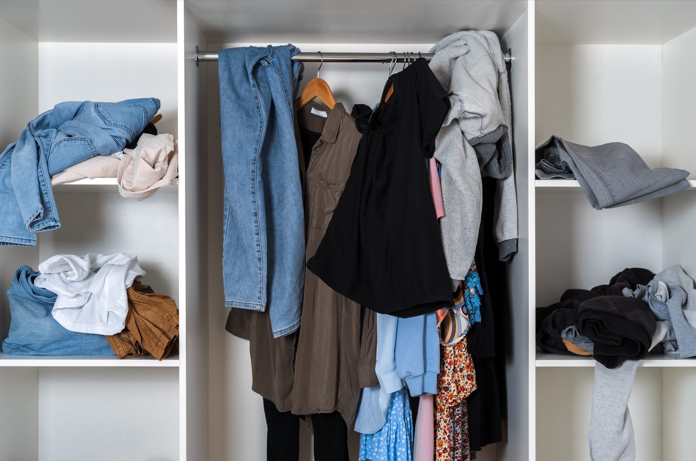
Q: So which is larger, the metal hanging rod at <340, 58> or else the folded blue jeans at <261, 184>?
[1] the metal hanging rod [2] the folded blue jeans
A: 1
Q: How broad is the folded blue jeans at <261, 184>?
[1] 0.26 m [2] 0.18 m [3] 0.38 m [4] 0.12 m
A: 2
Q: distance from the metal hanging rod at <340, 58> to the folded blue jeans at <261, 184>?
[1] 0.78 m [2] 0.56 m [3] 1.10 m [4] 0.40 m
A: 4
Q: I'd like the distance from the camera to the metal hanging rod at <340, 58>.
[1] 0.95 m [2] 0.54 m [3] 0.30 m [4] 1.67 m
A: 4
